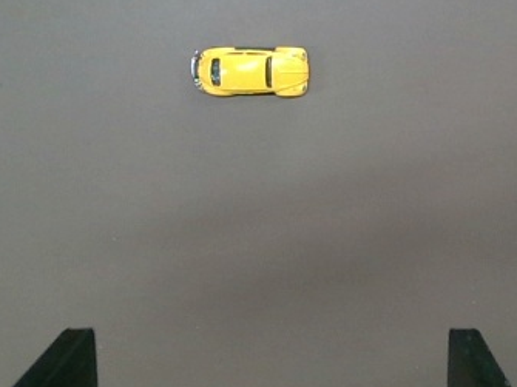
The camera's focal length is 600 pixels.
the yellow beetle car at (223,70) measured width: 46 mm
